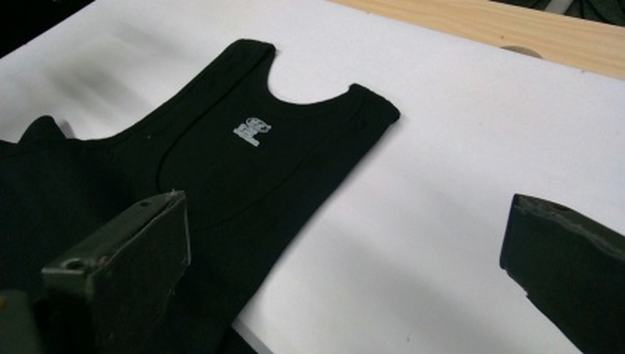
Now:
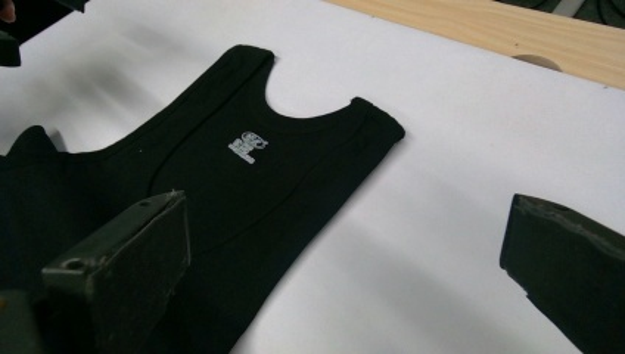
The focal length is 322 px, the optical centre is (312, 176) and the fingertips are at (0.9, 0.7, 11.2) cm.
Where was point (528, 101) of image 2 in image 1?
[513, 85]
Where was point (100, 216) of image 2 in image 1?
[112, 195]
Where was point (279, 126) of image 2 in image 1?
[281, 111]
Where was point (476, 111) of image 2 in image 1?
[466, 94]
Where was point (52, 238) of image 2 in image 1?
[66, 215]
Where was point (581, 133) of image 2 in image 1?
[562, 112]
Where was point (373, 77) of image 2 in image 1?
[369, 66]
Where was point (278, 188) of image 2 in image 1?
[282, 167]
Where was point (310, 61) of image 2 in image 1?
[309, 52]
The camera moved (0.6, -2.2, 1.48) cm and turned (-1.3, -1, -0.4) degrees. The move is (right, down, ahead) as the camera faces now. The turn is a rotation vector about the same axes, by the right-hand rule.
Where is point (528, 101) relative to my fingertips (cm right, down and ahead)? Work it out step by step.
In image 1: (513, 85)
Lens distortion: small
With the camera's turn undone = (513, 85) rotated by (1.3, 1, 0.4) degrees = (523, 77)
Parallax in y = 77 - 101 = -24 px
Pixels from centre = 77 - 176 = -99 px
Depth = (focal length * move down - pixels from centre * move ahead) / parallax = (322 * (-2.2) - (-99) * 1.48) / (-24) = (-708.4 - (-146.52)) / (-24) = -561.88 / (-24) = 23.4 cm
Right of the camera ~ 15.9 cm
Down from the camera ~ -5.6 cm
From the fingertips = (right, down, depth) - fingertips = (15.9, -5.6, 23.4) - (0.9, 0.7, 11.2) = (15.0, -6.3, 12.2) cm
Between the fingers? no
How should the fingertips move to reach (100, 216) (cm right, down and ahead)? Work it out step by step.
In image 1: (112, 195)
Lens distortion: small
With the camera's turn undone = (112, 195) rotated by (1.3, 1, 0.4) degrees = (120, 186)
Parallax in y = 186 - 216 = -30 px
Pixels from centre = 186 - 176 = 10 px
Depth = (focal length * move down - pixels from centre * move ahead) / parallax = (322 * (-2.2) - 10 * 1.48) / (-30) = (-708.4 - 14.8) / (-30) = -723.2 / (-30) = 24.1 cm
Right of the camera = (x - centre x) * depth / focal length = (100 - 312) * 24.1 / 322 = -15.9 cm
Down from the camera = (y - centre y) * depth / focal length = (216 - 176) * 24.1 / 322 = 3.0 cm
From the fingertips = (right, down, depth) - fingertips = (-15.9, 3.0, 24.1) - (0.9, 0.7, 11.2) = (-16.8, 2.3, 12.9) cm
Between the fingers? no
